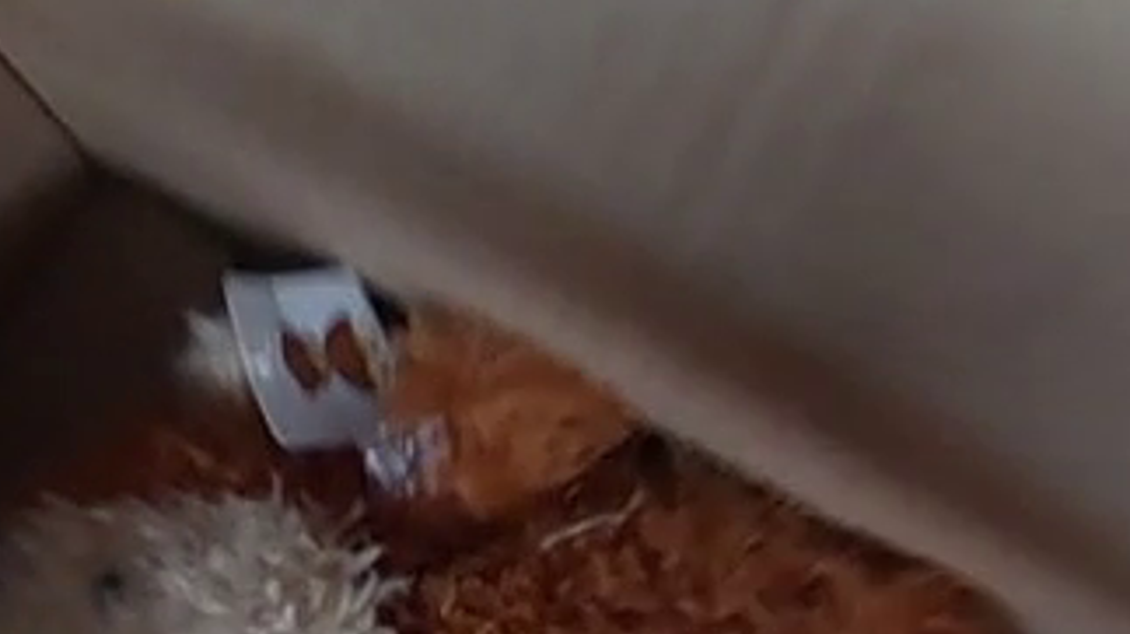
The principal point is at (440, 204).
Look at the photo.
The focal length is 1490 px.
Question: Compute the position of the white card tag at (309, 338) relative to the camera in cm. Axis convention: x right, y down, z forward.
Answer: (-0.9, 0.9, 25.4)

